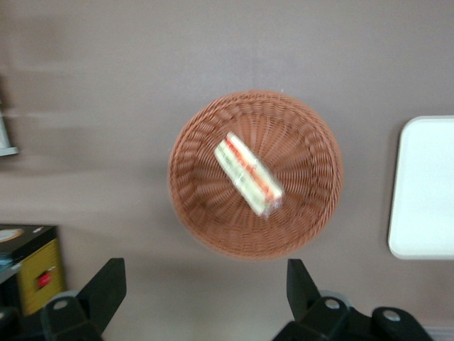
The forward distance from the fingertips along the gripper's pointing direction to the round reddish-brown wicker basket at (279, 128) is 33.9 centimeters.
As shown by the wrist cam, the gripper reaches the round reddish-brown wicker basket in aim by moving up.
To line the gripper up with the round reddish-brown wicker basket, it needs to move 10.4 centimeters to the right.
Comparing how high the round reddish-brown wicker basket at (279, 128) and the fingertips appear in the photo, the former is higher.
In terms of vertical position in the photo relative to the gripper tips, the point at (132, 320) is further down.
